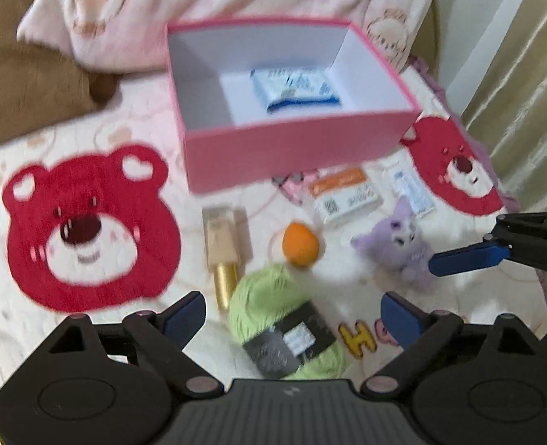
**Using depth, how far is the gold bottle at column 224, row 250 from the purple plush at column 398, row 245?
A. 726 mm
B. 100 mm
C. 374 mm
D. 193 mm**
D.

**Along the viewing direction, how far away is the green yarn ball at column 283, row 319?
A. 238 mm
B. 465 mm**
A.

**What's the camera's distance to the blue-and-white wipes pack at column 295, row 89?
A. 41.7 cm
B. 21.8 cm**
A.

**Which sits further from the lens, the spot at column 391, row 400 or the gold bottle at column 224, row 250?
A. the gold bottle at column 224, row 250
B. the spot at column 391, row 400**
A.

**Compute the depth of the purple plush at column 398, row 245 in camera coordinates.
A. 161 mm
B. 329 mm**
B.

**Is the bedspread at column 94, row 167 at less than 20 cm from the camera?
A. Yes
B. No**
B.

